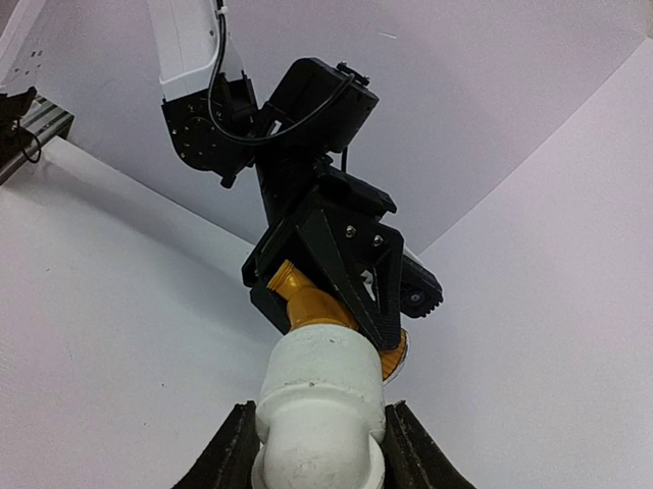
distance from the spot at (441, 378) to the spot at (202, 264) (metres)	0.457
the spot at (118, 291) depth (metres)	0.418
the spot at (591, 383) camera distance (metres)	0.351
